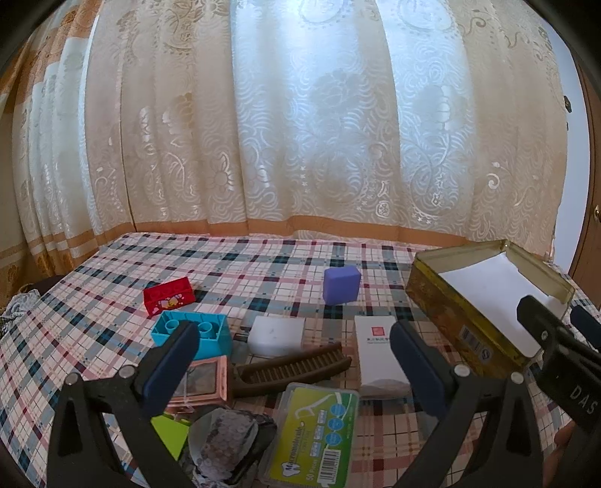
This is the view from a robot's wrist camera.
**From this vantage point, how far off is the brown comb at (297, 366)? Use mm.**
171 mm

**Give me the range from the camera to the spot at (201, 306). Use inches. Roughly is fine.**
10 in

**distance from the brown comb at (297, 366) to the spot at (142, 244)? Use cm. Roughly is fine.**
42 cm

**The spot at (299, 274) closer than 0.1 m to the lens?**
No

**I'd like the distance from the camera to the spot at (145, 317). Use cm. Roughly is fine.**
23 cm

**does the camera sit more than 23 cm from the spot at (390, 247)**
Yes

